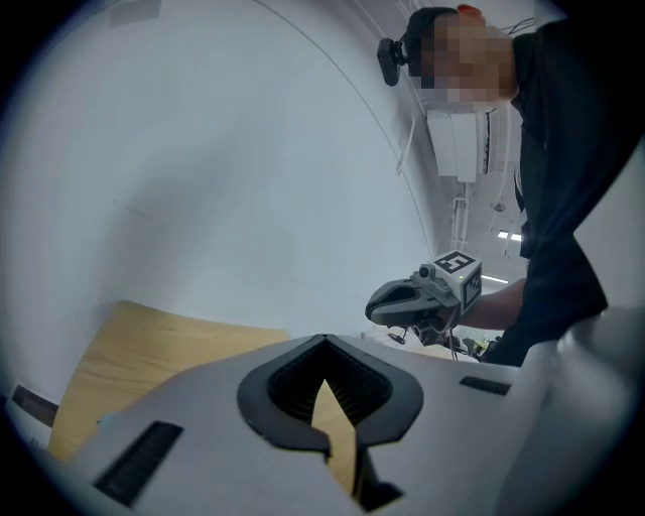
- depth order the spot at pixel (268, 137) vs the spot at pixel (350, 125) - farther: spot at pixel (350, 125)
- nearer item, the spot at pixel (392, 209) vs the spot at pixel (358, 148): spot at pixel (358, 148)
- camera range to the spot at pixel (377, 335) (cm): 109
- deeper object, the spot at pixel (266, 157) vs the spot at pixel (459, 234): spot at pixel (459, 234)
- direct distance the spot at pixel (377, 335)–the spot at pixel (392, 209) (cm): 101
